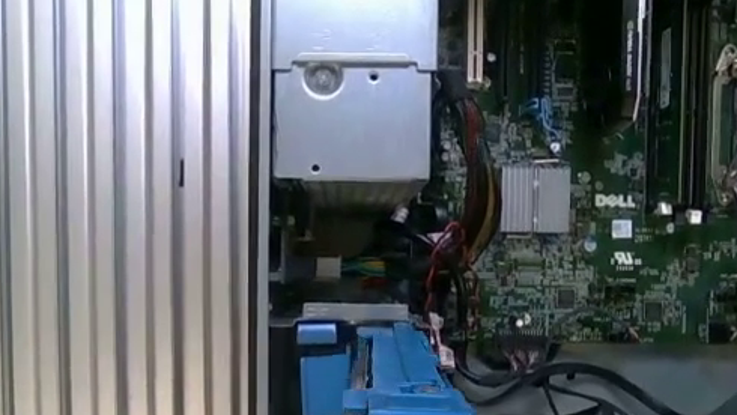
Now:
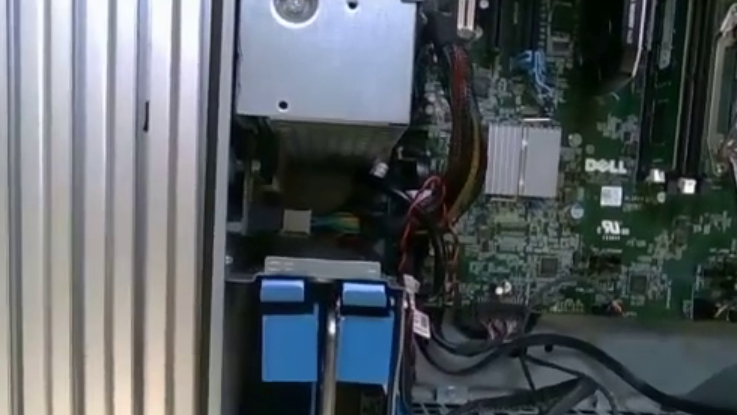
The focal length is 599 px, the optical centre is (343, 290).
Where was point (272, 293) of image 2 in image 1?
[308, 337]
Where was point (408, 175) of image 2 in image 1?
[427, 218]
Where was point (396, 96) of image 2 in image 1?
[416, 156]
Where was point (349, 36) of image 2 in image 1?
[372, 105]
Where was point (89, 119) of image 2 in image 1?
[129, 178]
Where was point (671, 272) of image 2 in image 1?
[685, 299]
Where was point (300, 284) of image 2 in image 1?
[332, 327]
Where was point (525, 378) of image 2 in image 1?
[549, 406]
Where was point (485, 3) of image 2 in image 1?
[492, 57]
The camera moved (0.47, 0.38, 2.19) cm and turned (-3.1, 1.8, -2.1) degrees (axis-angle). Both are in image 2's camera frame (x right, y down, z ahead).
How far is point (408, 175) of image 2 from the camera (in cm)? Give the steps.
In image 1: (427, 218)
Lens distortion: small
Without the rotation = (427, 218) rotated by (3.1, -1.8, 2.1) degrees = (412, 188)
Disparity in y = 188 - 175 = 13 px
Pixels from centre = 188 - 290 = -102 px
Depth = (focal length × move down - pixels from centre × move ahead) / disparity = (599 × 0.38 - (-102) × 2.19) / 13 = (227.62 - (-223.38)) / 13 = 451 / 13 = 34.7 cm
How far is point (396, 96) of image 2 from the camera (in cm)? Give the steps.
In image 1: (416, 156)
Lens distortion: small
Without the rotation = (416, 156) rotated by (3.1, -1.8, 2.1) degrees = (403, 125)
Disparity in y = 125 - 96 = 29 px
Pixels from centre = 125 - 290 = -165 px
Depth = (focal length × move down - pixels from centre × move ahead) / disparity = (599 × 0.38 - (-165) × 2.19) / 29 = (227.62 - (-361.35)) / 29 = 588.97 / 29 = 20.3 cm
